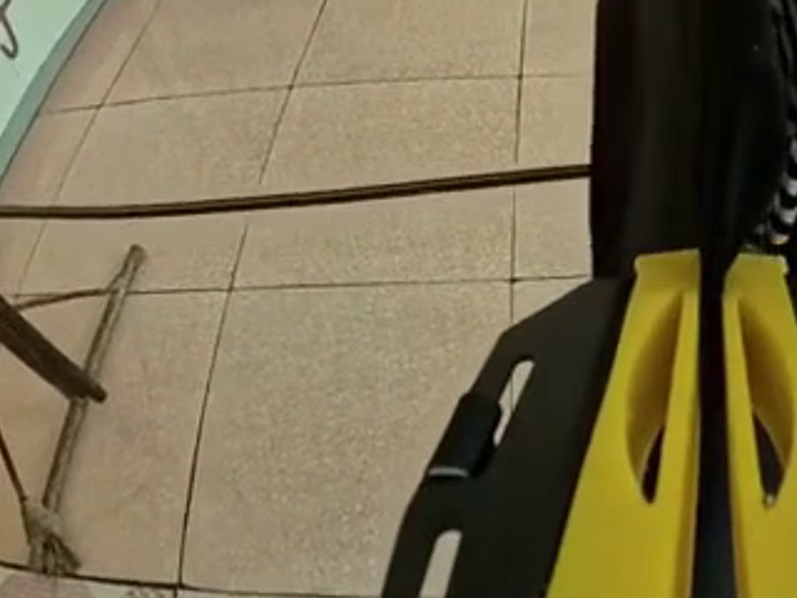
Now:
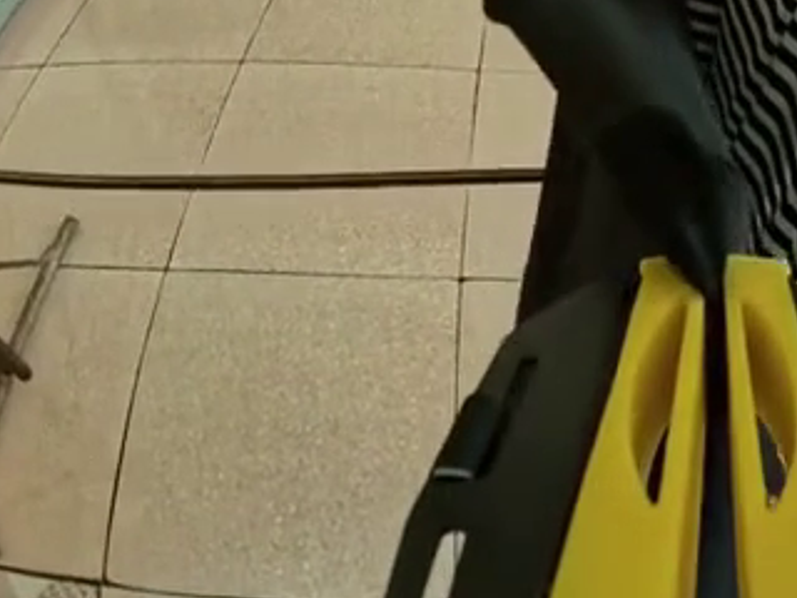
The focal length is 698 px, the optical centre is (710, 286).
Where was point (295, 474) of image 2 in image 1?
[359, 475]
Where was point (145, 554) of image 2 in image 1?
[219, 557]
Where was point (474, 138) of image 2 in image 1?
[519, 141]
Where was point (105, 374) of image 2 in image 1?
[177, 391]
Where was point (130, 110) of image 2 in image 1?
[188, 141]
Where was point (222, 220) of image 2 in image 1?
[281, 238]
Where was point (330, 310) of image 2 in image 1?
[387, 317]
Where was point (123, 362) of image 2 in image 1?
[193, 378]
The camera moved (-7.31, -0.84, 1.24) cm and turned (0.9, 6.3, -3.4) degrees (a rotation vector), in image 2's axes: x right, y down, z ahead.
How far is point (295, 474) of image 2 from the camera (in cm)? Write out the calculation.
In image 1: (359, 475)
Lens distortion: too large to triangulate
Depth ~ 124.6 cm
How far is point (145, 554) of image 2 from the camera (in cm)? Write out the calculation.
In image 1: (219, 557)
Lens distortion: too large to triangulate
Depth ~ 105.0 cm
